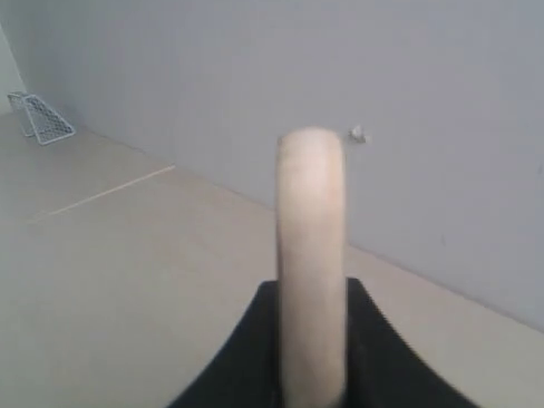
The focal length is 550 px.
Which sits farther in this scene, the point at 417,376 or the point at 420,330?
the point at 420,330

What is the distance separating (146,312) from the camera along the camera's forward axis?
1.795ft

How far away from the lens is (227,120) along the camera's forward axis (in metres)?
0.71

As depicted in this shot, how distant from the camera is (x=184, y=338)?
0.49m

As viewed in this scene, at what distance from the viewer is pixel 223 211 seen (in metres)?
0.73

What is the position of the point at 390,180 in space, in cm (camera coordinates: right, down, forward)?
(10.4, -2.1, 47.5)

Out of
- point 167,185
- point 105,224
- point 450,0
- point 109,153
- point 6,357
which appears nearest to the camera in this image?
point 450,0

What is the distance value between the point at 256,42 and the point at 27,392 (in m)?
0.39

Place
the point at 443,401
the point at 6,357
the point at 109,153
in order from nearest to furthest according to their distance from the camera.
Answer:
the point at 443,401, the point at 6,357, the point at 109,153

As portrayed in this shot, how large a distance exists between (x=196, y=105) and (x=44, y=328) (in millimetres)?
355

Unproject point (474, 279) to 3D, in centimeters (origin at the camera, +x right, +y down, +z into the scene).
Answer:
(16.0, 5.9, 43.2)

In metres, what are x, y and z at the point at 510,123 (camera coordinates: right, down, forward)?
(0.153, -0.052, 0.345)

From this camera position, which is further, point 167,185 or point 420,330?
point 167,185

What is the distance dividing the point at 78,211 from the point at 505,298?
660 mm

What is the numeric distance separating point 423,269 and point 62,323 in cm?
35.3

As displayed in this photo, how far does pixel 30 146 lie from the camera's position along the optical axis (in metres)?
1.42

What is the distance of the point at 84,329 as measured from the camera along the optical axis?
54.7 cm

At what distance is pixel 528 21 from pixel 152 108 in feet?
2.40

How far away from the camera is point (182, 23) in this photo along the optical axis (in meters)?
0.71

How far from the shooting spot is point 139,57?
0.90 meters

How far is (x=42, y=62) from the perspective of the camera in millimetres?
1637

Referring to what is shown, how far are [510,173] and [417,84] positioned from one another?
0.10m
